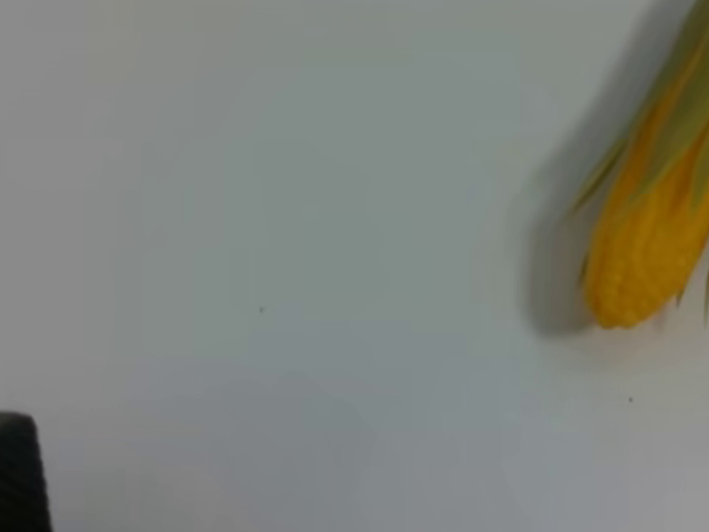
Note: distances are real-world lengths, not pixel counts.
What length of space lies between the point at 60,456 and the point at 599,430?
0.508 ft

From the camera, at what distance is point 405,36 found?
346mm

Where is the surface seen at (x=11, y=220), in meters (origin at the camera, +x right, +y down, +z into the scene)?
(-0.103, -0.014, 0.319)

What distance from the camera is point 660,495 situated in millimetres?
305

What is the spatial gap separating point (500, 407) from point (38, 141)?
164 millimetres

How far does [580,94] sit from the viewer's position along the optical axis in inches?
13.45

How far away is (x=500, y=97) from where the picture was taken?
340mm

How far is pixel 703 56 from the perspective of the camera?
0.955 feet

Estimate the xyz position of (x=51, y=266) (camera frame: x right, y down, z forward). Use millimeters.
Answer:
(-90, 0, 315)

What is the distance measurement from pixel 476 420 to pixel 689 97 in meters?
0.111

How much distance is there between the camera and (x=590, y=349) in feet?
1.036

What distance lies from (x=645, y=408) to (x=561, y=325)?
35 millimetres

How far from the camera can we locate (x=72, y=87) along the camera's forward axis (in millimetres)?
335

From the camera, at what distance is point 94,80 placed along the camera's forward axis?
1.101 feet

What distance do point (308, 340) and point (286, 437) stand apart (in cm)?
2.9

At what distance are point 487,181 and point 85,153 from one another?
12.7 centimetres

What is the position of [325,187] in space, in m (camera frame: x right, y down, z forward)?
(-0.009, -0.025, 0.326)

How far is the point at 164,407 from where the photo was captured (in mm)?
303
